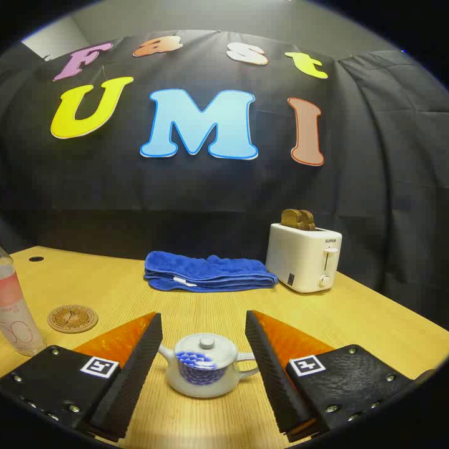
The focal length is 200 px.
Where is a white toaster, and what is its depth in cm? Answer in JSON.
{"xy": [305, 257], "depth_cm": 40.7}
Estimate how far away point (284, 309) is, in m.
0.343
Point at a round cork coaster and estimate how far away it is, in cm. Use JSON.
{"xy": [73, 318], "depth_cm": 24.9}
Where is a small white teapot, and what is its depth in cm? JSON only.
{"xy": [205, 365], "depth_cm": 12.4}
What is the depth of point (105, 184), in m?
0.595
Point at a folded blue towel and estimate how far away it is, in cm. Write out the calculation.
Position in the image: (207, 272)
Endpoints: (144, 270), (276, 276)
Apparent span = √((276 - 144)² + (276 - 270)²) = 132 px
True span ≈ 33.2 cm
Distance = focal length × true span / apparent span = 200 × 33.2 / 132 = 50.3 cm
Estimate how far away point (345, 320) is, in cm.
26.6
